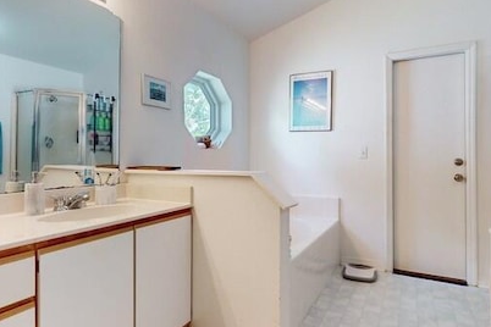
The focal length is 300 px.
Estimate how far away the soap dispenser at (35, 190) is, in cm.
134.9
